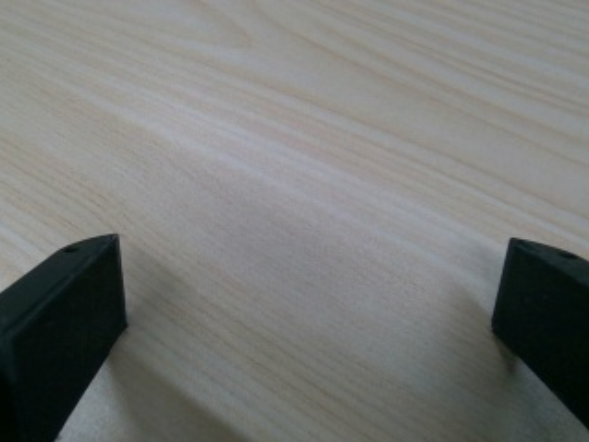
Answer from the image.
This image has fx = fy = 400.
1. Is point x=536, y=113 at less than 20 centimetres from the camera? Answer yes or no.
yes
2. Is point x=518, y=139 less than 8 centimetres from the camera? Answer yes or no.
no
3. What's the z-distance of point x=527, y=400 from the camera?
9.5 centimetres
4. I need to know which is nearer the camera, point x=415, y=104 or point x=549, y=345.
point x=549, y=345
